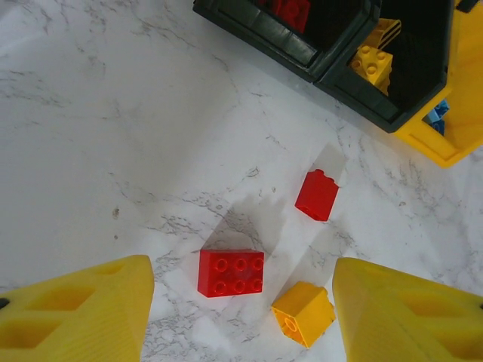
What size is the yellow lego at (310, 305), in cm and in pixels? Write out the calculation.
Real span: about 5.5 cm
Endpoints: (283, 333), (326, 290)
Span in the image = sqrt((326 - 283)^2 + (333 - 290)^2) = 61 px
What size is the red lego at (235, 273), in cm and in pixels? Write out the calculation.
Real span: about 5.0 cm
Endpoints: (198, 273), (263, 273)
Span in the image = 263 - 198 = 65 px
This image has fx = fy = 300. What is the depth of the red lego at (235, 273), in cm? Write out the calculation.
Depth = focal length * real span / span in the image = 300 * 5.0 / 65 = 23.1 cm
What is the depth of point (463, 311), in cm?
6.1
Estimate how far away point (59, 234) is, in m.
0.18
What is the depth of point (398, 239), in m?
0.36
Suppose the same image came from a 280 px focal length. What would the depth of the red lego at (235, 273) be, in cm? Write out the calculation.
Depth = focal length * real span / span in the image = 280 * 5.0 / 65 = 21.5 cm
